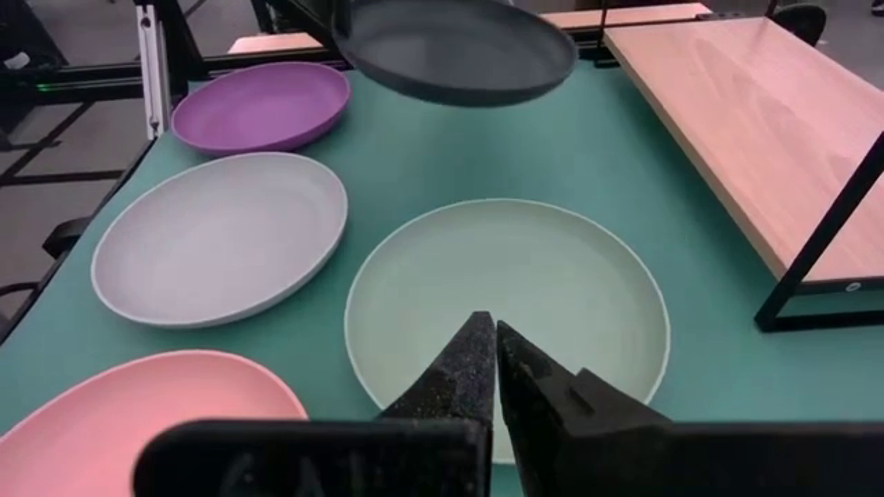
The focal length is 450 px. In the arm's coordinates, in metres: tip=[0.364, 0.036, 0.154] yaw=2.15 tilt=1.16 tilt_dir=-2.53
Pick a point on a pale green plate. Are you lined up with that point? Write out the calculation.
Pale green plate: pixel (554, 282)
Spot straight below the gripper: below the picture
Gap right in the picture ≈ 0.054 m
Gap up in the picture ≈ 0.144 m
Picture right, in the arm's axes = (cos(yaw), sin(yaw)) = (cos(2.15), sin(2.15)) = (-0.547, 0.837)
Picture up, in the arm's axes = (-sin(yaw), cos(yaw)) = (-0.837, -0.547)
Move = gap right * picture right + gap up * picture up = 0.054 * (-0.547, 0.837) + 0.144 * (-0.837, -0.547) = (-0.150, -0.034) m
Goal = tip + move = (0.364, 0.036) + (-0.150, -0.034) = (0.214, 0.002) m
Distance to move = sqrt((-0.150)^2 + (-0.034)^2) = 0.154 m
Lined up (within 0.02 m)? 0.154 >= 0.02, so no
